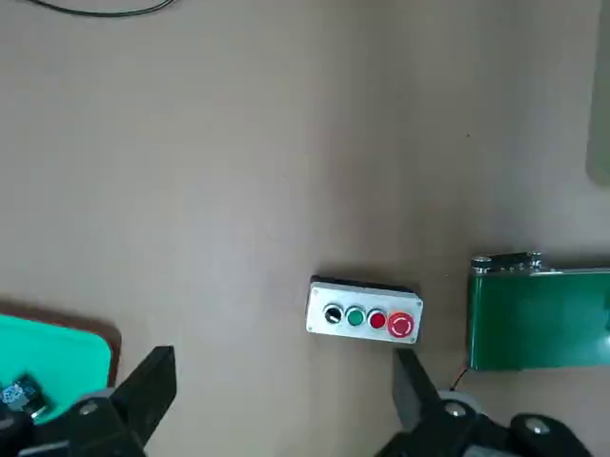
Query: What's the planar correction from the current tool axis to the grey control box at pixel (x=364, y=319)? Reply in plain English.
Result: You'd move 9 centimeters to the right and 12 centimeters down.
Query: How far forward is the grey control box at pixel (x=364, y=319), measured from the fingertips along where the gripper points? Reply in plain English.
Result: Approx. 38 centimeters.
